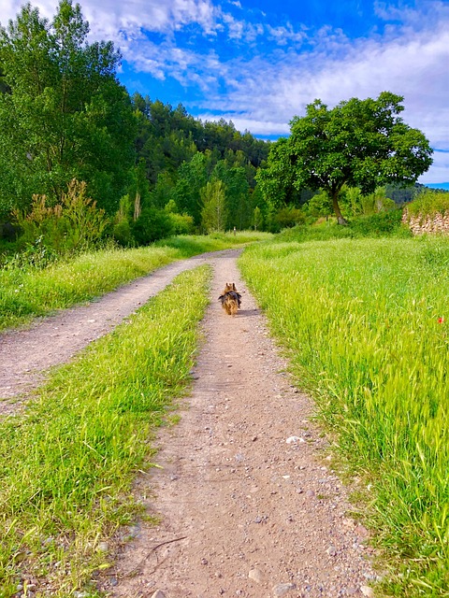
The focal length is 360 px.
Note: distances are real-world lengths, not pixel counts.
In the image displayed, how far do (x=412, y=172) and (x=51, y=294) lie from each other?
83.5ft

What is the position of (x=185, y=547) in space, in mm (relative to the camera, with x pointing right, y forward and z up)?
(-207, 1909, -1323)

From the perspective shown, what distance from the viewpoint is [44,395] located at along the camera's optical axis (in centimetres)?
354

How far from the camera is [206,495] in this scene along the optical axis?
7.57 ft

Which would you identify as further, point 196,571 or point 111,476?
point 111,476

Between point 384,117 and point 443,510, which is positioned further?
point 384,117

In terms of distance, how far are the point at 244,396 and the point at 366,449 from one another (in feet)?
5.03

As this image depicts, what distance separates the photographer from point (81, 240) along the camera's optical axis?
1455cm

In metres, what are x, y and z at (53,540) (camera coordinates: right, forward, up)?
(-0.89, 1.86, -1.26)

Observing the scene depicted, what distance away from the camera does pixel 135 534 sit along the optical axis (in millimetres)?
1977

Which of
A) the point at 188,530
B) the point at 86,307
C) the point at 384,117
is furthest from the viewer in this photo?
the point at 384,117

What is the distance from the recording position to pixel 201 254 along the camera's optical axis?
2684cm

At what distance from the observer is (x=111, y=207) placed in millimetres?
22969

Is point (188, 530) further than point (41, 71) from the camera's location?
No

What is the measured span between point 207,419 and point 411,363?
1.90 meters

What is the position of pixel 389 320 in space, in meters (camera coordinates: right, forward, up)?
(2.12, 4.61, -0.27)

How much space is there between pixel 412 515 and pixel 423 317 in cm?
327

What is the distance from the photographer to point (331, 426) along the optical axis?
9.97 ft

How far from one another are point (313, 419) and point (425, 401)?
100 cm

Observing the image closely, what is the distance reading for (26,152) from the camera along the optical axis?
2088 cm

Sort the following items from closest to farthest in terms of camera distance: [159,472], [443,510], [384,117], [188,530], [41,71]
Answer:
[443,510], [188,530], [159,472], [41,71], [384,117]

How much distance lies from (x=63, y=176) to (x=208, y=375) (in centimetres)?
1971

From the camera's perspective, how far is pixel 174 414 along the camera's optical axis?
3371 mm
